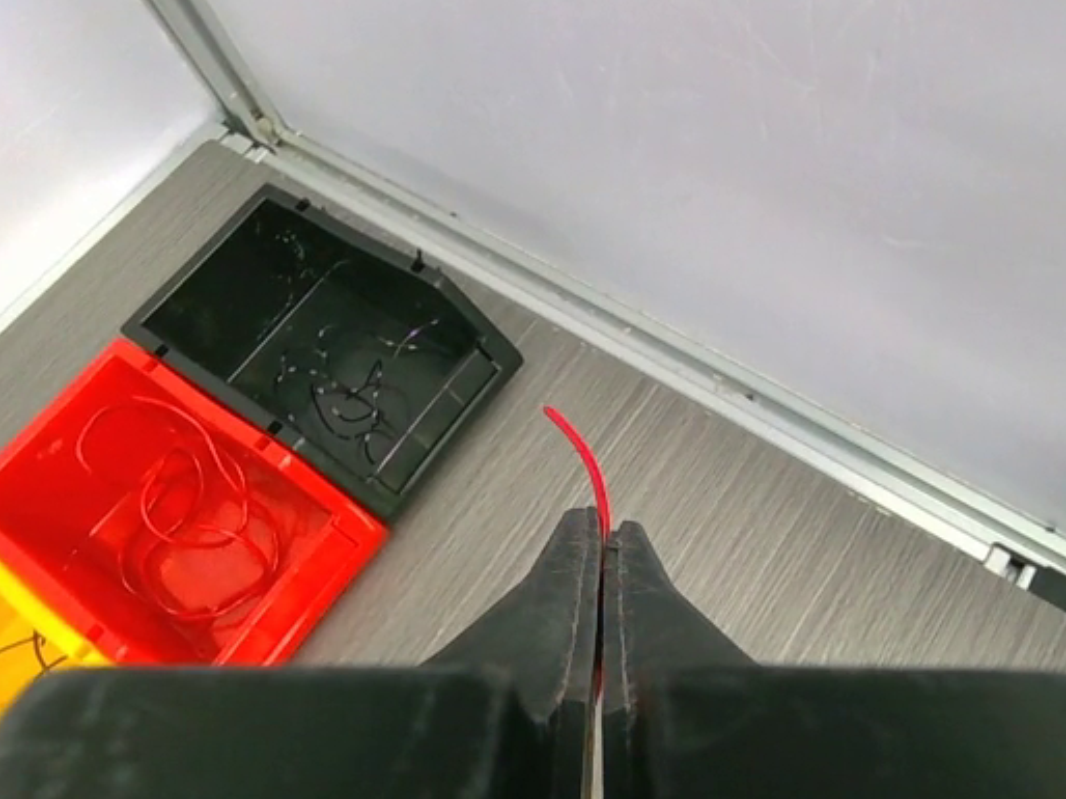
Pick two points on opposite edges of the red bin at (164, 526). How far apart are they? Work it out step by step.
Physical span ~ 18.5 cm
Edge pixels: (33, 420), (303, 638)
Span in the image = sqrt((303 - 33)**2 + (638 - 420)**2) = 347 px
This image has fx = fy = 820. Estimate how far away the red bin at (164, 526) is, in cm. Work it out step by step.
Distance = focal length * physical span / span in the image = 820 * 18.5 / 347 = 43.7 cm
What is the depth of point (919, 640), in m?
0.394
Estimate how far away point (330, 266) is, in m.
0.498
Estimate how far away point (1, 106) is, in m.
0.518
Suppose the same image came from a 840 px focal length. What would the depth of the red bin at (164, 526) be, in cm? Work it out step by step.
Distance = focal length * physical span / span in the image = 840 * 18.5 / 347 = 44.8 cm
